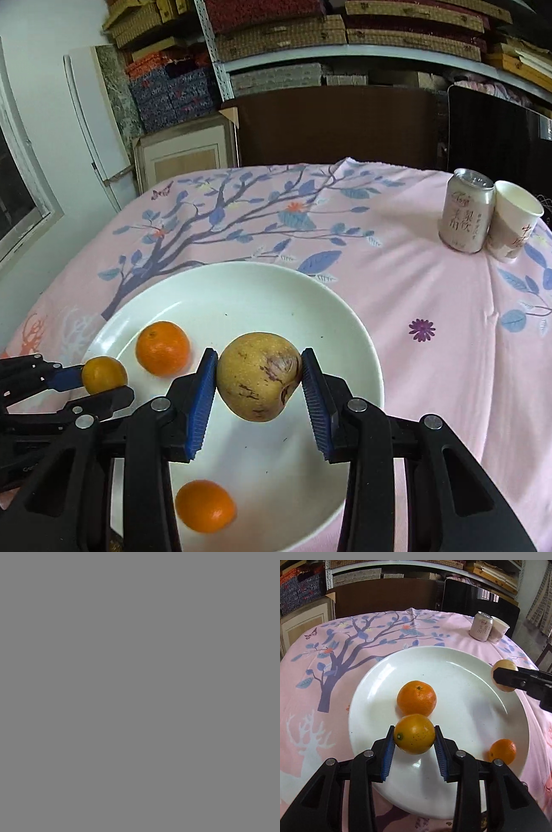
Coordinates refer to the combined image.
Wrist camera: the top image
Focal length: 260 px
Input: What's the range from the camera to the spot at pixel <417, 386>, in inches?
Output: The depth is 6.6 inches.
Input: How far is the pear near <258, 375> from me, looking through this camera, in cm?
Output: Close to 10.0 centimeters.
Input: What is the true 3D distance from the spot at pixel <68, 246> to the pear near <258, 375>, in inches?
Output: roughly 54.0 inches
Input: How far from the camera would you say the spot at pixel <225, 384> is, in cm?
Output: Roughly 10.2 centimeters from the viewpoint.
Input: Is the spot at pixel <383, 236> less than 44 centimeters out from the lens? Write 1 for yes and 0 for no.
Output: 1
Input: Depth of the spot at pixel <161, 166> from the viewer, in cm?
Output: The camera is 118.0 centimeters from the spot at pixel <161, 166>.
